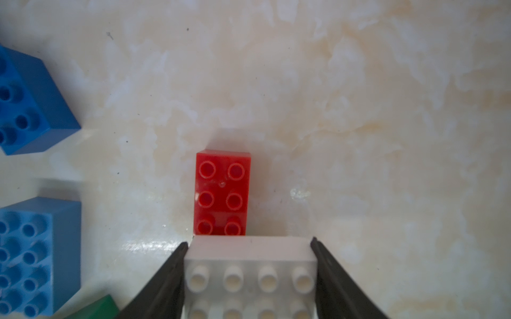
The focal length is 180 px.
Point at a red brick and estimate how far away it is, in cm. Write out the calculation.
Location: (222, 193)
Endpoints: (195, 191), (248, 194)
Apparent size = √((248 - 195)² + (194 - 191)²) = 53 px
True size ≈ 3.1 cm
Distance = focal length · true size / apparent size = 180 · 3.1 / 53 = 10.5 cm
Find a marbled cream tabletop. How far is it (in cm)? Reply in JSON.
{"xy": [359, 110], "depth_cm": 12.1}
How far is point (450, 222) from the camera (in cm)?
12.9
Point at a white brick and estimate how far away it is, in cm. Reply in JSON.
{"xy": [250, 265], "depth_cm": 7.4}
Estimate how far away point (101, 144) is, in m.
0.122
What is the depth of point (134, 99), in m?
0.119
